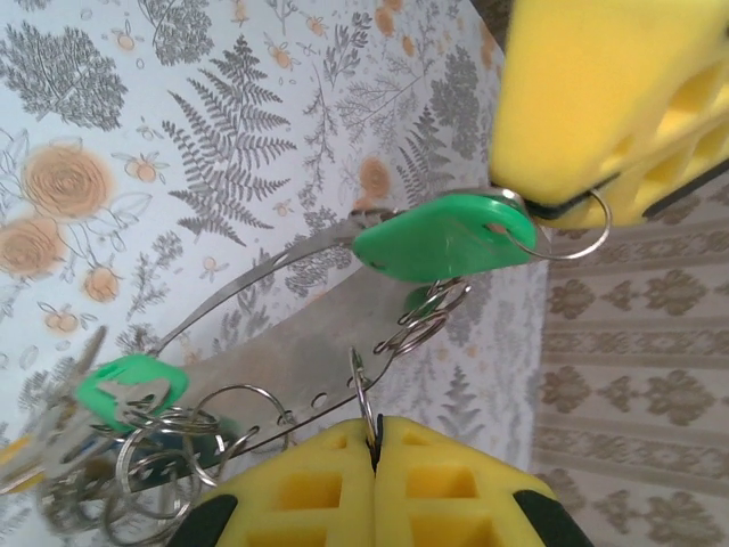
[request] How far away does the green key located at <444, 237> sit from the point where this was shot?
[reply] 9 centimeters
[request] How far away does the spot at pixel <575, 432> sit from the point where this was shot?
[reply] 60 centimeters
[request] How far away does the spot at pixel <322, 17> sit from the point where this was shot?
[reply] 39 centimeters
